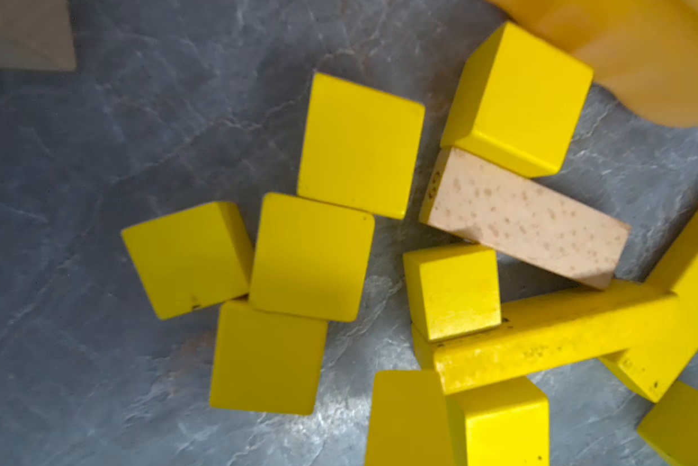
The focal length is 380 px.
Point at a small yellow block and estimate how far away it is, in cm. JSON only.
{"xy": [314, 239], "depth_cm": 10.2}
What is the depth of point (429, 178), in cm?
13.5
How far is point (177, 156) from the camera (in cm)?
11.9
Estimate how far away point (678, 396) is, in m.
0.170
